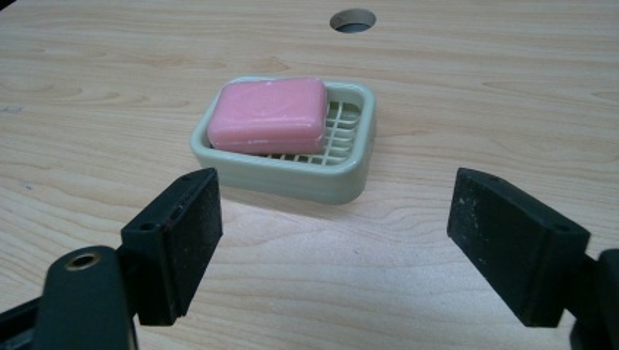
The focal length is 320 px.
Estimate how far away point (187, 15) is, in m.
0.40
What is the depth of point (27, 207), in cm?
24.6
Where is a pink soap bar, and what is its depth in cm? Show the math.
Pixel: (269, 113)
Opposite edges: (210, 118), (324, 114)
Apparent size = sqrt((324 - 210)^2 + (118 - 114)^2) = 114 px
Real size: about 7.7 cm
Depth = focal length * real size / apparent size = 320 * 7.7 / 114 = 21.6 cm
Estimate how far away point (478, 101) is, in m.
0.25
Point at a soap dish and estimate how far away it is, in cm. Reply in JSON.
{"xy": [321, 178], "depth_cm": 19.4}
